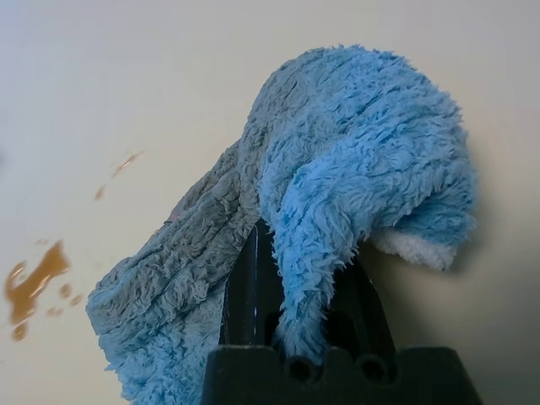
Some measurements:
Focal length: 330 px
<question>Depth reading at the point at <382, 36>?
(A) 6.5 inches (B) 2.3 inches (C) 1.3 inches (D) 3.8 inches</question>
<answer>A</answer>
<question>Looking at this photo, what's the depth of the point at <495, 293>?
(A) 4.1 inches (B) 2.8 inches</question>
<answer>A</answer>
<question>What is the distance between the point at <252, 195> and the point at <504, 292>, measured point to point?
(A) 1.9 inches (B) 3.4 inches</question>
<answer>B</answer>
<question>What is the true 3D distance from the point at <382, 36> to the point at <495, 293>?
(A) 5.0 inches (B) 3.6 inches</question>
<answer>A</answer>
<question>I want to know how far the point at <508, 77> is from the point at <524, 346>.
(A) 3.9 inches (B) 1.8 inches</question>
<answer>A</answer>
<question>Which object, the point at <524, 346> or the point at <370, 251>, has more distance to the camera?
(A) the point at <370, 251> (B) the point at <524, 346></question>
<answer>A</answer>
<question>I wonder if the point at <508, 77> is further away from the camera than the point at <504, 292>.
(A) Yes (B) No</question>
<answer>A</answer>
